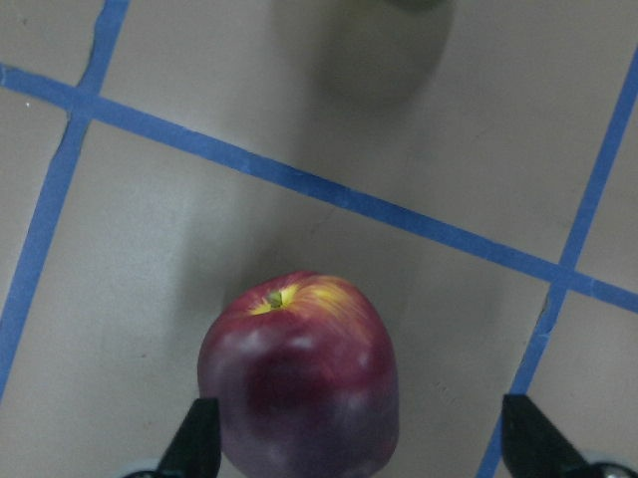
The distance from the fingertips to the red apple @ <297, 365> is 0.026 meters.
